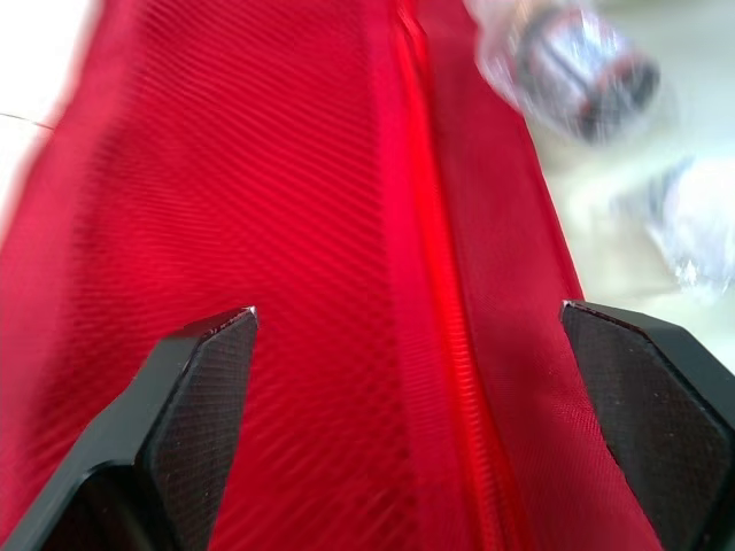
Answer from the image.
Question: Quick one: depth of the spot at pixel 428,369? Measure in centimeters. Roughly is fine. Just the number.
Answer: 11

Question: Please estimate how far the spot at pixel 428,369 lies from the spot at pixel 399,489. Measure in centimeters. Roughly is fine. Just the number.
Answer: 3

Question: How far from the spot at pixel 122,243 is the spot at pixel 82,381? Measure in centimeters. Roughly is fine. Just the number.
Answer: 4

